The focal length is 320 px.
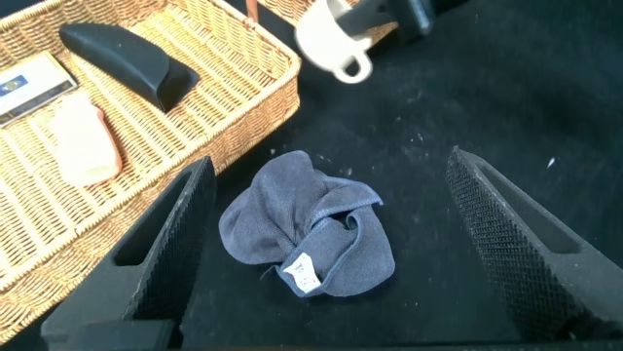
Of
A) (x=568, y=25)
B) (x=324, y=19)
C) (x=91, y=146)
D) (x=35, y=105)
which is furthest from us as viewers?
(x=568, y=25)

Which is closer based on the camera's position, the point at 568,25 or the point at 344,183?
the point at 344,183

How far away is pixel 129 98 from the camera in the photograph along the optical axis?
15.49 inches

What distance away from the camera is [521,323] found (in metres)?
0.081

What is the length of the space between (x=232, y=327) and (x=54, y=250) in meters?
0.157

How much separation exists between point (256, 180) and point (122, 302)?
0.712 ft

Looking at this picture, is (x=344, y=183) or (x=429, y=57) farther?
(x=429, y=57)

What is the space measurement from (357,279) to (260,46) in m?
0.287

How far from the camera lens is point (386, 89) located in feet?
1.362

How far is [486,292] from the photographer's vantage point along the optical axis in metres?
0.295

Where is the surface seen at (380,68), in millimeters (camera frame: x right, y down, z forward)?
(103, -145, 433)

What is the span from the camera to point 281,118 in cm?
38.1

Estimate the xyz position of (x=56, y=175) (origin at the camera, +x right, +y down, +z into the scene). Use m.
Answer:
(-0.273, 0.001, 0.342)

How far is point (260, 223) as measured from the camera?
0.269m

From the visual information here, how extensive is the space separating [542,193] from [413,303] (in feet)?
0.645

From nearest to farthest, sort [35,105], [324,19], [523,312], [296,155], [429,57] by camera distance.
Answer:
[523,312] < [324,19] < [296,155] < [35,105] < [429,57]

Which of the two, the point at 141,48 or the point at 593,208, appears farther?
the point at 141,48

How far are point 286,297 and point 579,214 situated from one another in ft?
1.050

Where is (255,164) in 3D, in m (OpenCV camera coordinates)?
(-0.057, -0.011, 0.360)

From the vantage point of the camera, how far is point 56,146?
0.325 meters

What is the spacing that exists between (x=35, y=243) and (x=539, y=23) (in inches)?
28.12

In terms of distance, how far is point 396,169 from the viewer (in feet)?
1.175

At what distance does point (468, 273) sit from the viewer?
11.92 inches
